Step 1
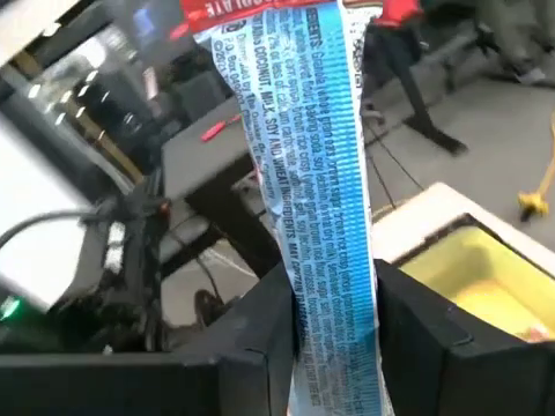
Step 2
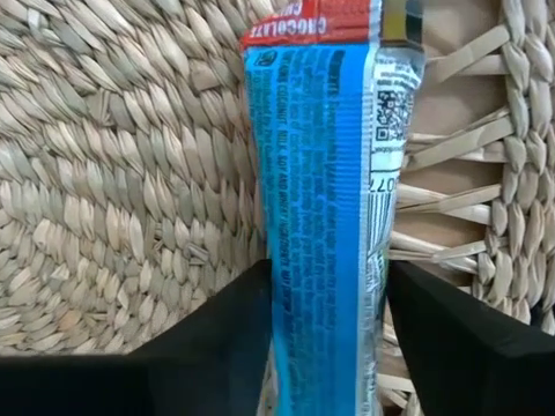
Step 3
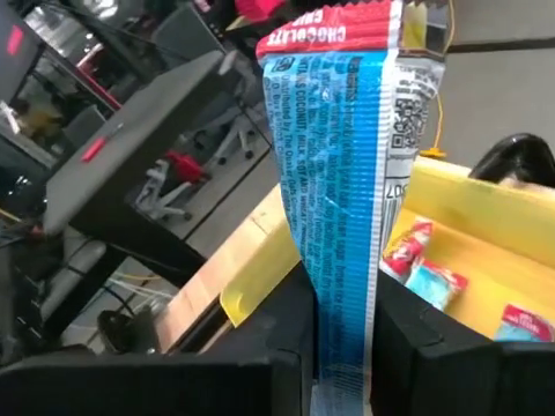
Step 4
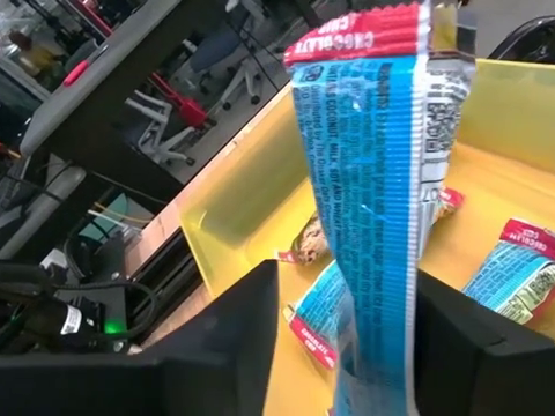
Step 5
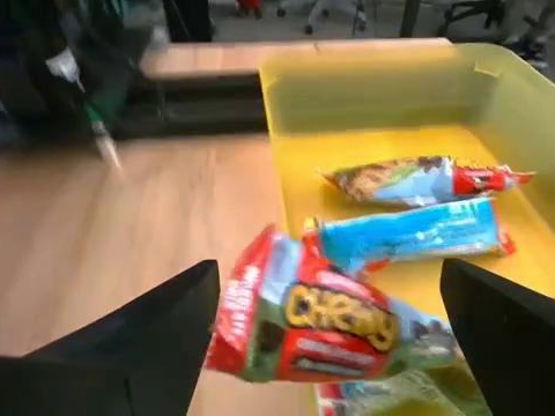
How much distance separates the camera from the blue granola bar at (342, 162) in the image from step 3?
2.9 in
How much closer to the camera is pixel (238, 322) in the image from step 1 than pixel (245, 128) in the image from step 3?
117.8 in
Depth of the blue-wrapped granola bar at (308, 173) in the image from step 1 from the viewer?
3.0 in
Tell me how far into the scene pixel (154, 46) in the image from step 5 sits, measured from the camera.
16.0 in
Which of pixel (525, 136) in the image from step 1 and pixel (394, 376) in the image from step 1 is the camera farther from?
pixel (525, 136) in the image from step 1
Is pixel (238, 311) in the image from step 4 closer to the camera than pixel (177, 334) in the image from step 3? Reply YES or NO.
YES
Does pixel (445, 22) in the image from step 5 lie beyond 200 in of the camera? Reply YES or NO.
NO
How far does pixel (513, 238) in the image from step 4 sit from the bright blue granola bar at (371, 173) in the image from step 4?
5.7 in
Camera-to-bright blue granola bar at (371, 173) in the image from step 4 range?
2.4 in
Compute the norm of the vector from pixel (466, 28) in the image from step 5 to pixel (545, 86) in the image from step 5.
112.5 in
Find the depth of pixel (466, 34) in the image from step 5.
98.7 in
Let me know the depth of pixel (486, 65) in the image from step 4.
7.1 in
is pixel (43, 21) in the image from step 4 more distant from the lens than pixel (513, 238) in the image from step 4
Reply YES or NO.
YES
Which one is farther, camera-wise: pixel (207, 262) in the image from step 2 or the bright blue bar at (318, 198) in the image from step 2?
pixel (207, 262) in the image from step 2
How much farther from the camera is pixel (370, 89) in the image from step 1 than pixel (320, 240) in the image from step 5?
120.8 in
